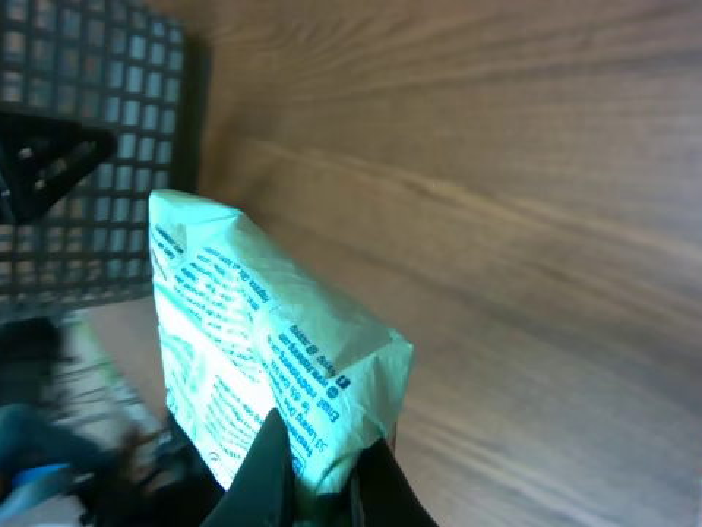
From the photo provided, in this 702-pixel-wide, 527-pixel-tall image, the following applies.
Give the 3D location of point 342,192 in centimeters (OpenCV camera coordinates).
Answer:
(-0.7, -6.4, 42.7)

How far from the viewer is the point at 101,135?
0.333m

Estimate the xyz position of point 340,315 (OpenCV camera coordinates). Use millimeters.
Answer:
(-2, 10, 89)

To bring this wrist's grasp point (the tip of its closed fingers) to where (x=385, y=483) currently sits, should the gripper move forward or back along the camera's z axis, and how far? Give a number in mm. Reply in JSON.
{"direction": "back", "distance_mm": 28}

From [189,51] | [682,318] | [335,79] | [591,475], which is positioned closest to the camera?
[682,318]

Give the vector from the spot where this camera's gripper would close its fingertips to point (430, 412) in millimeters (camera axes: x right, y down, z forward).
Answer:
(64, 78, 268)

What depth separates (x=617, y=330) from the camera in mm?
277

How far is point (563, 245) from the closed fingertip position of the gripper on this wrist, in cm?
24.7

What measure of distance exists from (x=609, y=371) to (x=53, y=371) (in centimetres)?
390.5

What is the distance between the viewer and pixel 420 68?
37.0cm

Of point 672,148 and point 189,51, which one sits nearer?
point 672,148

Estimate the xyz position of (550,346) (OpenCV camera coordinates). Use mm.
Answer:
(126, 52, 303)

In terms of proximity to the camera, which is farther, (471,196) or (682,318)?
(471,196)

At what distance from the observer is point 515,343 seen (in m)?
0.318

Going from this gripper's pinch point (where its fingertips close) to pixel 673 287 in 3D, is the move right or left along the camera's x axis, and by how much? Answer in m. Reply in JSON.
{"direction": "right", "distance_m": 0.176}

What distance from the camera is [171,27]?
0.532m

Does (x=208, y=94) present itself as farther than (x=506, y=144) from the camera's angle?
Yes

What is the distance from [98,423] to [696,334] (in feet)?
10.181

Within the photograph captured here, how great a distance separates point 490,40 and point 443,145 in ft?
0.252

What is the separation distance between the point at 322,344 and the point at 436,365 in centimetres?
29.2

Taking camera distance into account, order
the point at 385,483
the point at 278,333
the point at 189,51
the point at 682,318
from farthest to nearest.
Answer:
the point at 189,51 → the point at 682,318 → the point at 278,333 → the point at 385,483

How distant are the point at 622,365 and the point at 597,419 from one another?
3.6cm

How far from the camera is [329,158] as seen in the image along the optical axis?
0.439 meters

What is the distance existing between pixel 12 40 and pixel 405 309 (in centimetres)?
42.4

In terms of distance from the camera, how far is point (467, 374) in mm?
343

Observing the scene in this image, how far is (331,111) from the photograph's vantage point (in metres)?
0.438

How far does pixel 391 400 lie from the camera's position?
0.273ft
